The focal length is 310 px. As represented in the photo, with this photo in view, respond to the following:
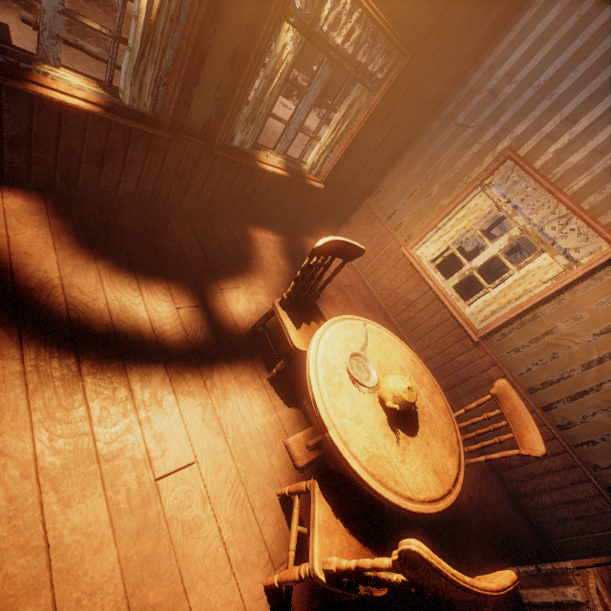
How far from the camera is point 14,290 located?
6.46 feet

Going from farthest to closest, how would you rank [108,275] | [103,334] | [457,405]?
[457,405] > [108,275] > [103,334]

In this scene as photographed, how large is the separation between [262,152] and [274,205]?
2.67ft

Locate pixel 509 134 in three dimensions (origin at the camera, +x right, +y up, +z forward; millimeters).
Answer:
(2357, 1982, 3533)

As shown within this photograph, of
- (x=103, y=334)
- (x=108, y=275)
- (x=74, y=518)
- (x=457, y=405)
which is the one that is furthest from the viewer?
(x=457, y=405)

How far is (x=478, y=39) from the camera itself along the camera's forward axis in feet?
11.4

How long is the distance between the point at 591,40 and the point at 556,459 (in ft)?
14.2

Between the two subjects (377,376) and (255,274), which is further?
(255,274)

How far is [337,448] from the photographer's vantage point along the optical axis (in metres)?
1.65

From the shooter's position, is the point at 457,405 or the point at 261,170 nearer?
the point at 261,170

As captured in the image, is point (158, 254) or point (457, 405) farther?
point (457, 405)

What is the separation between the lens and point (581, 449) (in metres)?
3.25

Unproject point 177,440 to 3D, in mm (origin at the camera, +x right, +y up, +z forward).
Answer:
(-827, -870, 1967)

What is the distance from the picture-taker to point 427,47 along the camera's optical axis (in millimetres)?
3232

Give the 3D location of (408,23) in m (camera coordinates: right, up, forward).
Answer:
(0.98, 2.70, 2.93)

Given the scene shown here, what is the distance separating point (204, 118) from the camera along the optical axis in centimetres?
276

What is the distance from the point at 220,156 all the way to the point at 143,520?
9.93ft

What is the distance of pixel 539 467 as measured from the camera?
348cm

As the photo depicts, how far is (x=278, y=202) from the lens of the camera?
4.02m

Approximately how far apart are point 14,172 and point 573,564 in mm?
5430

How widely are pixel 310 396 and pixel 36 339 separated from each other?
171 centimetres

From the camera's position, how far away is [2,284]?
6.40 feet

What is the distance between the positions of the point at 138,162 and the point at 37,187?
813 mm
